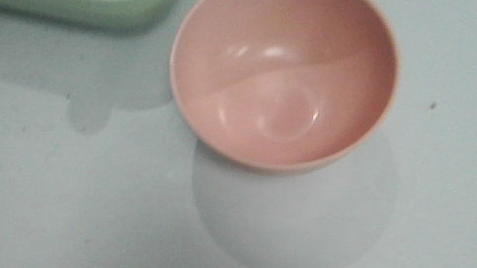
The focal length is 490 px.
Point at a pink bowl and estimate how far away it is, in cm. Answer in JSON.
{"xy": [284, 62], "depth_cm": 33.9}
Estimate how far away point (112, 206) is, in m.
0.321
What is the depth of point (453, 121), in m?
0.333
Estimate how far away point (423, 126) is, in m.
0.332
